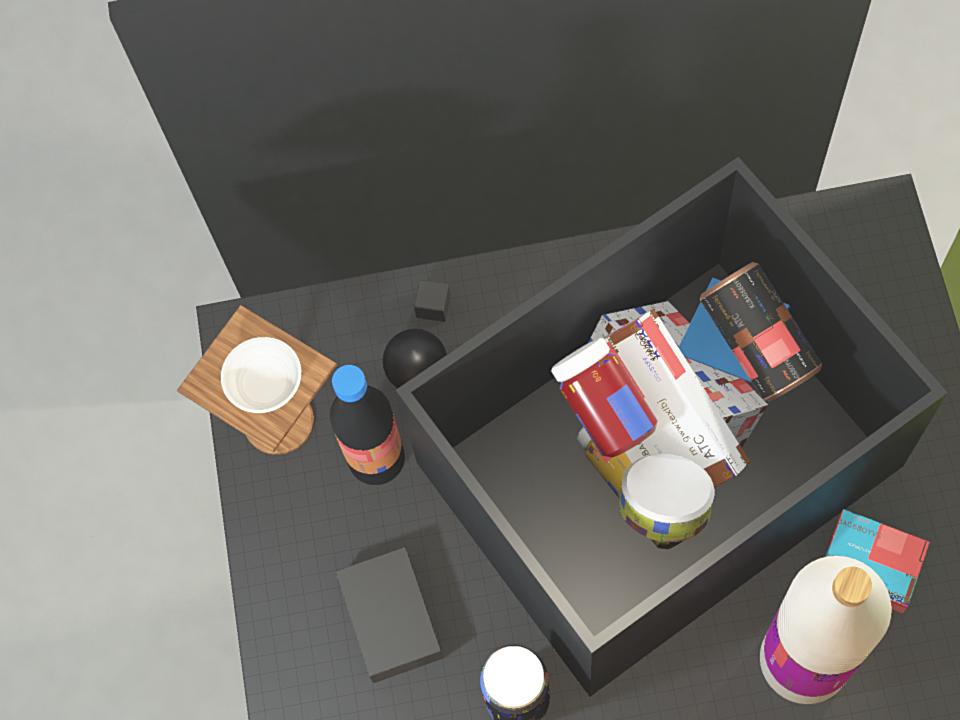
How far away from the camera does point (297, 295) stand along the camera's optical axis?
182.5 cm

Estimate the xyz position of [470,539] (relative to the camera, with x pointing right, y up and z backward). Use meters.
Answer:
(-0.010, -0.183, -1.716)

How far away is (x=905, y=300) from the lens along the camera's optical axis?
178.5 cm

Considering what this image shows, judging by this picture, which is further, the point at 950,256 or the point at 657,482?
the point at 950,256

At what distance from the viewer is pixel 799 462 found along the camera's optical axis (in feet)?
5.655

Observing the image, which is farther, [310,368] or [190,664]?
[190,664]

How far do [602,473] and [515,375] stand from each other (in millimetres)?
132

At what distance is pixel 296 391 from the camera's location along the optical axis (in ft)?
5.377

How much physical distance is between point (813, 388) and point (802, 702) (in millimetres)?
327

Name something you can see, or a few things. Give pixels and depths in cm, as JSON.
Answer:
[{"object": "box", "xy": [389, 615], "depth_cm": 165.3}]

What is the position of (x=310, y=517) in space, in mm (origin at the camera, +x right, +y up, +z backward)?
(-175, -162, -1734)

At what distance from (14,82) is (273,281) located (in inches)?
35.69

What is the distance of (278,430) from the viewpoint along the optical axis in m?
1.625

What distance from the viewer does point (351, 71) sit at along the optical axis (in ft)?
6.060

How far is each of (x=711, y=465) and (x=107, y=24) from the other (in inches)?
70.47

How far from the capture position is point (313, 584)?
170.8 centimetres

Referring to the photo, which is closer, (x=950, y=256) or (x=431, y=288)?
(x=431, y=288)

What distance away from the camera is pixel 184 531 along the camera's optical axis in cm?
262.4
